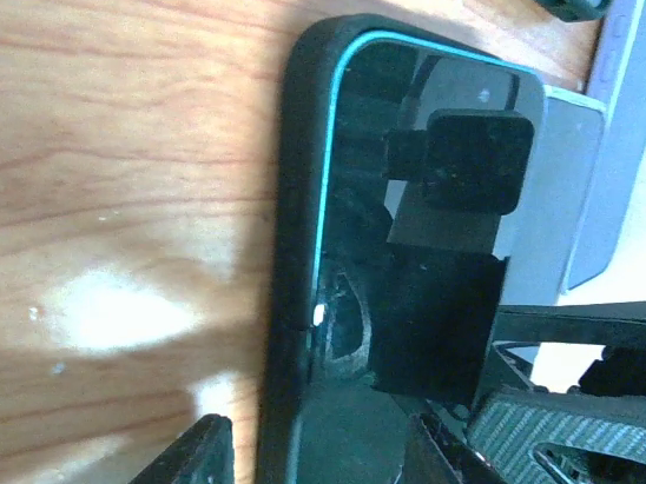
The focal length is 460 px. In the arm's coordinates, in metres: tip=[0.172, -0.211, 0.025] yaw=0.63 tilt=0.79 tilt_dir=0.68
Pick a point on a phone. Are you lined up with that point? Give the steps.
Phone: pixel (412, 130)
Going straight down, the gripper lands at: (286, 419)
Gap right in the picture ≈ 0.033 m
Gap up in the picture ≈ 0.059 m
Picture right, in the arm's axes = (cos(yaw), sin(yaw)) = (cos(0.63), sin(0.63)) = (0.808, 0.589)
Picture up, in the arm's axes = (-sin(yaw), cos(yaw)) = (-0.589, 0.808)
Move = gap right × picture right + gap up × picture up = 0.033 × (0.808, 0.589) + 0.059 × (-0.589, 0.808) = (-0.008, 0.067) m
Goal = tip + move = (0.172, -0.211) + (-0.008, 0.067) = (0.164, -0.144) m
Distance to move = √((-0.008)² + 0.067²) = 0.067 m
Lined up (within 0.02 m)? 0.067 ≥ 0.02, so no
